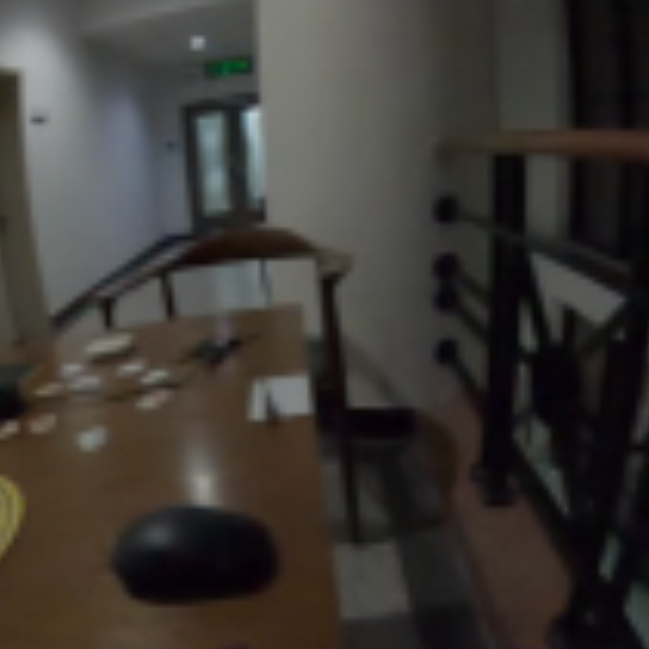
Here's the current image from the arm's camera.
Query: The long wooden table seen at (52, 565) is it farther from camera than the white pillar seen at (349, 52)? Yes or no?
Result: no
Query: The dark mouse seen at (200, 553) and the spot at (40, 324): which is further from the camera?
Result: spot at (40, 324)
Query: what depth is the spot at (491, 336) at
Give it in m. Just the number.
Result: 1.271
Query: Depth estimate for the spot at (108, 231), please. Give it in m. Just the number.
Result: 5.193
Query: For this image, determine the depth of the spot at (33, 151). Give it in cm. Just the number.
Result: 354.2
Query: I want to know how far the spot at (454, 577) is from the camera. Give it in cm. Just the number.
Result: 127.0
